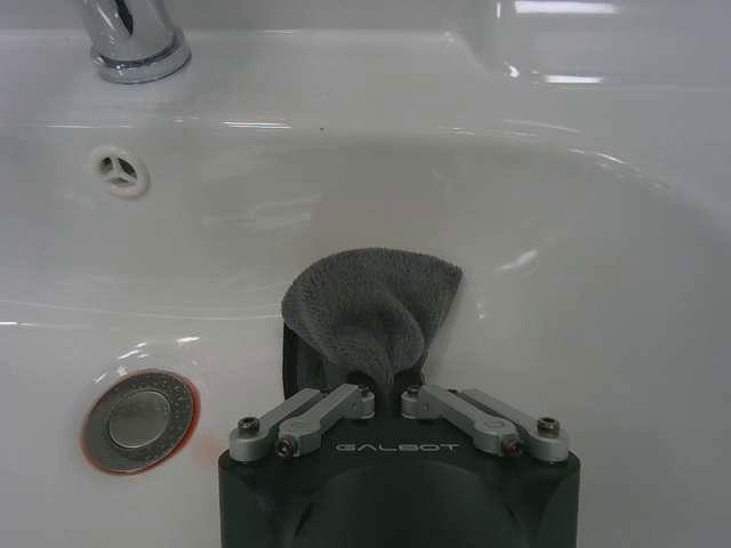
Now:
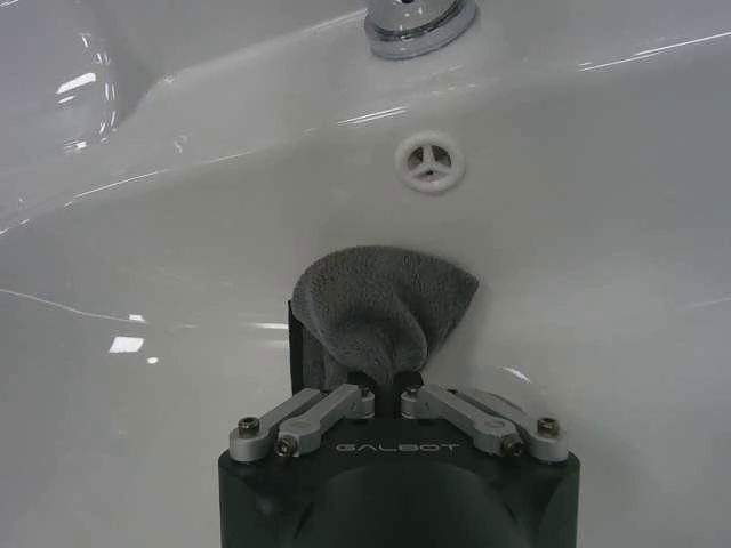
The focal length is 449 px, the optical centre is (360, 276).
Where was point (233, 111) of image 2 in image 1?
out of view
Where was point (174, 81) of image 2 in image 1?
out of view
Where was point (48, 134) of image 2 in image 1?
out of view
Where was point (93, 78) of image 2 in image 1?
out of view
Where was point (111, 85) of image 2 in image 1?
out of view
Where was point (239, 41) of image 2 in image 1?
out of view
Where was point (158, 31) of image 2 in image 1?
out of view
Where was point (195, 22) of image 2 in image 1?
out of view
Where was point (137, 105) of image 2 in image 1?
out of view
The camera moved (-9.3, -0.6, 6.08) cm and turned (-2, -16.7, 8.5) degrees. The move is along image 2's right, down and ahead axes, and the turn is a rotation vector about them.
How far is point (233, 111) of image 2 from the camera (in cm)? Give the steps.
In image 1: out of view, so can't triangulate
Depth by eye ~ 24.0 cm
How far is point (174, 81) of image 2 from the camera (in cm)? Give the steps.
In image 1: out of view, so can't triangulate
Depth by eye ~ 27.4 cm
